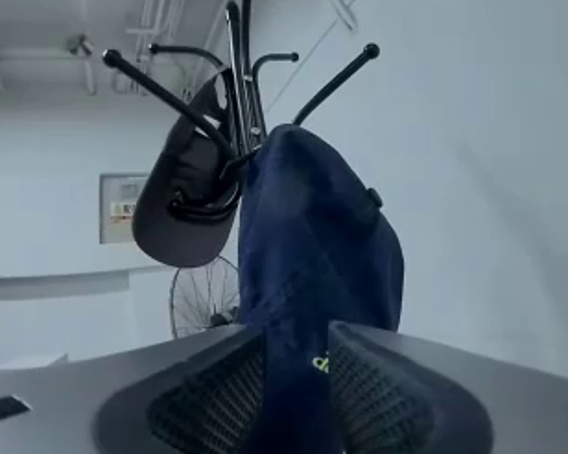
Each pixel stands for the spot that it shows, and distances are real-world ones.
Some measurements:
What's the straight distance from the spot at <168, 154> over to the spot at <189, 52>? roughly 21.0 cm
please estimate depth for the spot at <93, 130> roughly 199.2 cm
Distance from camera to the spot at <91, 45> minus distance to the spot at <189, 52>: what is it? roughly 103.0 cm
